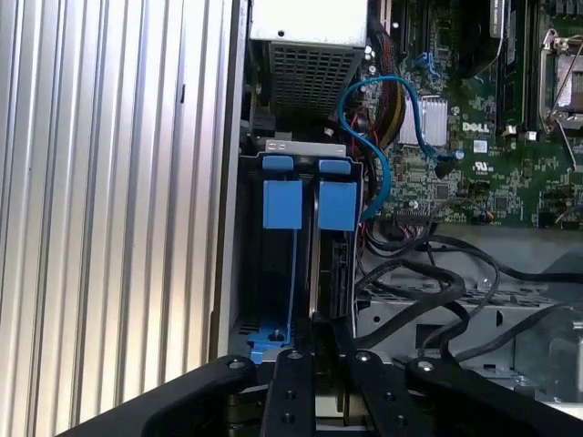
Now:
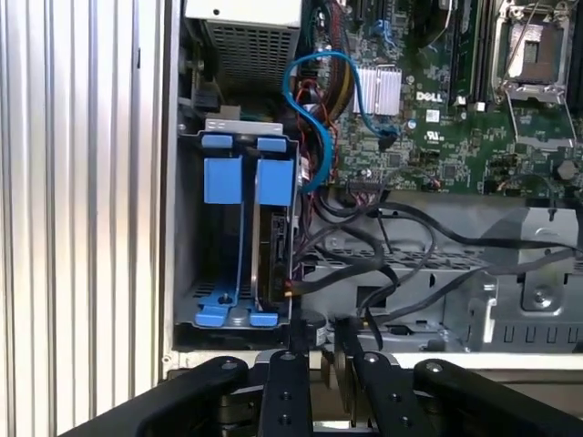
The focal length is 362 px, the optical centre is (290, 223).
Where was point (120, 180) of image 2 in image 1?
[159, 212]
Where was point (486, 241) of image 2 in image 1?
[551, 277]
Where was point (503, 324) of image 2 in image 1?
out of view
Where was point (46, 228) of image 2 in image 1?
[82, 261]
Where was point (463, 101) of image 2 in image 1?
[513, 130]
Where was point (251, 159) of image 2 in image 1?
[309, 183]
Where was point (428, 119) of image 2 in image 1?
[476, 150]
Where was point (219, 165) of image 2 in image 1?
[279, 187]
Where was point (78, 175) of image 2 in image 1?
[118, 207]
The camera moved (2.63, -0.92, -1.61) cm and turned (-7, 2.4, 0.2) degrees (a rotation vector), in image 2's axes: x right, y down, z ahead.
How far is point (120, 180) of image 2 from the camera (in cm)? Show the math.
Same point in image 1: (159, 212)
Lens distortion: small
With the camera's turn undone = (159, 212) rotated by (7, -2.4, -0.2) degrees = (140, 167)
Shift in x = 140 - 120 = 20 px
Pixels from centre = 140 - 290 = -150 px
Depth = (focal length * move right - pixels from centre * move ahead) / shift = (362 * 2.63 - (-150) * (-1.61)) / 20 = (952.06 - 241.5) / 20 = 710.56 / 20 = 35.5 cm
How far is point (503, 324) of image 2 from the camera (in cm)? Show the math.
Same point in image 1: out of view, so can't triangulate
Depth ≈ 29.3 cm
